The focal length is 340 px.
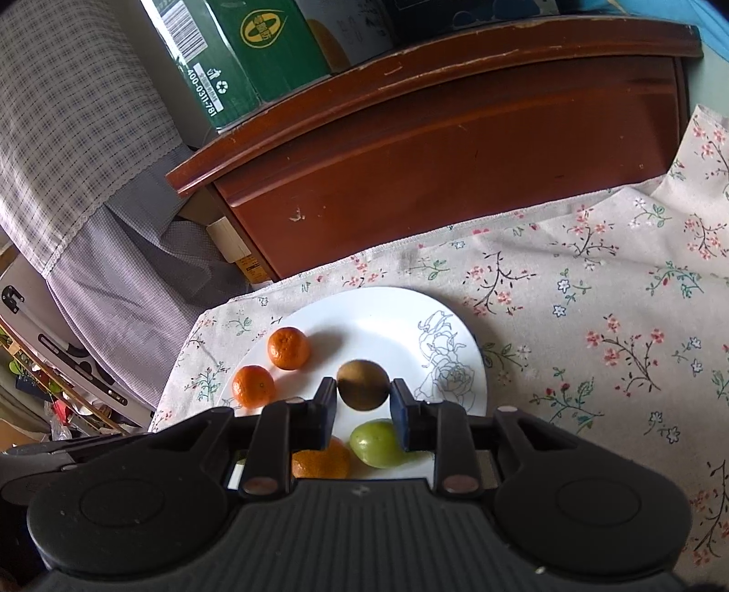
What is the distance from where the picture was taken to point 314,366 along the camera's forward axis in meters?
0.257

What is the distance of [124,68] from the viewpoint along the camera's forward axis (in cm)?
36.9

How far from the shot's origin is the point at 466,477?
0.198ft

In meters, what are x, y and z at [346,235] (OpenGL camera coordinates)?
(-0.013, 0.066, -0.309)

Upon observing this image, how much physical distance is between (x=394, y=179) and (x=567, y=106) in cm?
15.7

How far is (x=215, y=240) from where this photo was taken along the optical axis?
48.5 centimetres

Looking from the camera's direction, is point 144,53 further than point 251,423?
Yes

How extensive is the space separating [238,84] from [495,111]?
192 millimetres

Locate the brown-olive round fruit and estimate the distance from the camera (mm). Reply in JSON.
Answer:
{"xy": [363, 385], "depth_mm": 139}

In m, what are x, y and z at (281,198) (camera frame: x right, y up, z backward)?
(-0.070, 0.096, -0.286)

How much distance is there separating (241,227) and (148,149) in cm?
31.2

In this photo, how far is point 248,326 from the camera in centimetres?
34.1

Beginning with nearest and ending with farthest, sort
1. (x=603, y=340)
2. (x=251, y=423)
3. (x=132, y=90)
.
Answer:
(x=251, y=423) < (x=603, y=340) < (x=132, y=90)

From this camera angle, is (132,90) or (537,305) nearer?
(537,305)

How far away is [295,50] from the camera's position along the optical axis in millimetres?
181

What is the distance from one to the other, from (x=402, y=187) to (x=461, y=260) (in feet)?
0.254

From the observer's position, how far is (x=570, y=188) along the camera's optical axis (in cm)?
24.1

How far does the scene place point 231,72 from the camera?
196 mm
